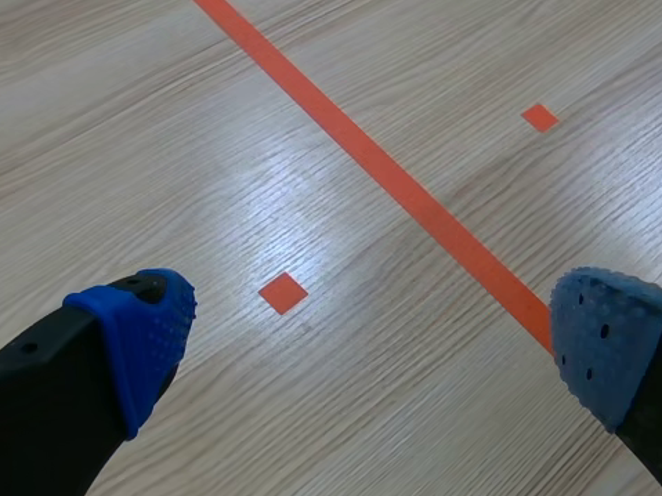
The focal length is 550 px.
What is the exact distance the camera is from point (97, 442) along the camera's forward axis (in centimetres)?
9.0

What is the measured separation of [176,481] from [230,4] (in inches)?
13.03

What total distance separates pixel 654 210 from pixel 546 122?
0.088m

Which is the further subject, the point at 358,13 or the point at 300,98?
the point at 358,13

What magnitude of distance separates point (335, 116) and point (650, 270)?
0.700ft

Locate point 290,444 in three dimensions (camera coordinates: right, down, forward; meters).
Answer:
(-0.020, 0.096, 0.262)

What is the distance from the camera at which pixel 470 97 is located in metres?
0.373

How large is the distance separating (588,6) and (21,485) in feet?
1.555

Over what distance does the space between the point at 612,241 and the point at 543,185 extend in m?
0.052

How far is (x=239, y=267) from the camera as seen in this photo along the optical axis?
1.008ft

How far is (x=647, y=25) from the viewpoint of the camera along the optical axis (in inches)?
16.19

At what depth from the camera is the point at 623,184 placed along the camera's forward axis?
34.3cm

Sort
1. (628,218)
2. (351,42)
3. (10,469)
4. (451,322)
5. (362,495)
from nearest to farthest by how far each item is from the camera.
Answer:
(10,469) < (362,495) < (451,322) < (628,218) < (351,42)

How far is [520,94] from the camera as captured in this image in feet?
1.232

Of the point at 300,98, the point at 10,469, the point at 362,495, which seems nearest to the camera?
the point at 10,469

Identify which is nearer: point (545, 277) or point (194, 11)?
point (545, 277)

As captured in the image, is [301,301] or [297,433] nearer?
[297,433]

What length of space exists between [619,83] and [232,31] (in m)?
0.276

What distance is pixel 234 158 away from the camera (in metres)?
0.343

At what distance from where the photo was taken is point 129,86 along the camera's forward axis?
369 mm

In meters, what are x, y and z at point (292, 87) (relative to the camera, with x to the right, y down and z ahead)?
(-0.026, -0.108, 0.372)

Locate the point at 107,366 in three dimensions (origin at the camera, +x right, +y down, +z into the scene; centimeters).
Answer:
(-3.8, 2.0, 9.2)

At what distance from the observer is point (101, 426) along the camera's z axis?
0.091m
